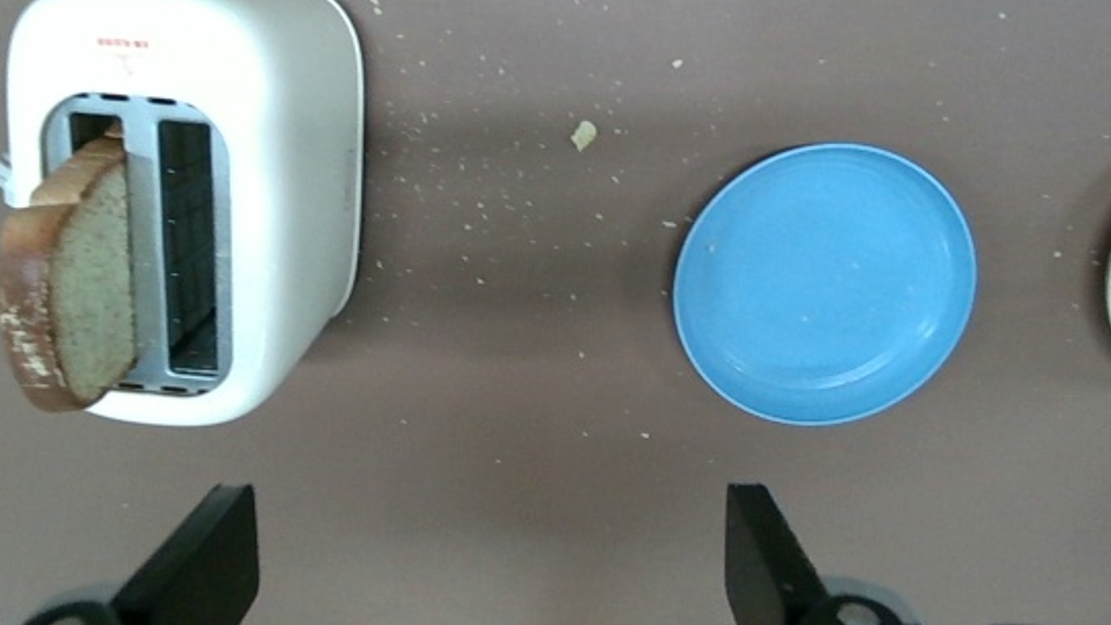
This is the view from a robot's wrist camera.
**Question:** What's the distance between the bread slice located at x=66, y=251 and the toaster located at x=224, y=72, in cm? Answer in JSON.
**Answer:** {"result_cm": 9.9}

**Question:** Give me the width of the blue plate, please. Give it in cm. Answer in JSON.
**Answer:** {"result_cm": 19.6}

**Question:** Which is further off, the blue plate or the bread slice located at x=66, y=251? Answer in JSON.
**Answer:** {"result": "blue plate"}

